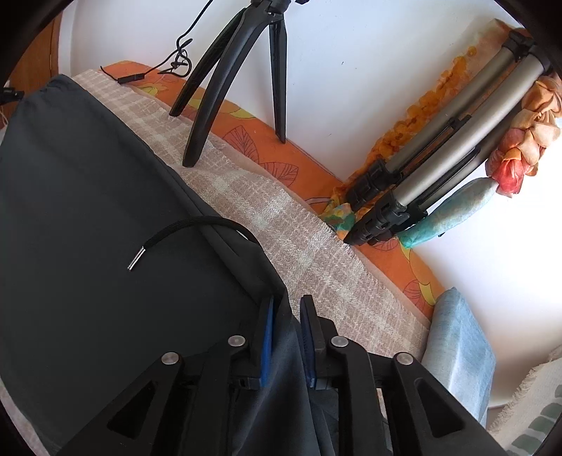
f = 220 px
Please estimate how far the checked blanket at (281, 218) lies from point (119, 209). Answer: 134 mm
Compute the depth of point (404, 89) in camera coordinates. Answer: 143 mm
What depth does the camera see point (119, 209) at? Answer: 123 mm
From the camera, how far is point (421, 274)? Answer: 248 mm
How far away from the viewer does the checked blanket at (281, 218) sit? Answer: 185 mm
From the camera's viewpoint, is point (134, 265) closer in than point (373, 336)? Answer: yes
